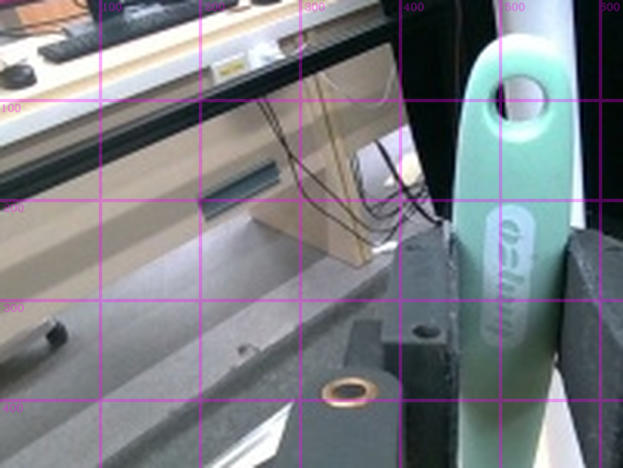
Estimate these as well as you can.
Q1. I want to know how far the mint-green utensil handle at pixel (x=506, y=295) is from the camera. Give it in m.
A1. 0.10 m.

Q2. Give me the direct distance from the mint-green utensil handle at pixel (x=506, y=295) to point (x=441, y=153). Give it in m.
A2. 1.58 m.

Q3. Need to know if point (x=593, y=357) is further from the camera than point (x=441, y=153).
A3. No.

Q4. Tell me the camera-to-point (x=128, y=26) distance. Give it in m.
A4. 1.64 m.

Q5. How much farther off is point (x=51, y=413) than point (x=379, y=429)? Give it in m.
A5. 1.67 m.

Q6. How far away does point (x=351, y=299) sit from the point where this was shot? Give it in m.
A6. 1.80 m.

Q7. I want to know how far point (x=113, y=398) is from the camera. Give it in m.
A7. 1.72 m.

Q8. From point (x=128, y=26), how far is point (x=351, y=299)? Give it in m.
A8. 0.84 m.

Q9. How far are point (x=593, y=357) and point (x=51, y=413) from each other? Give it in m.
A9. 1.82 m.

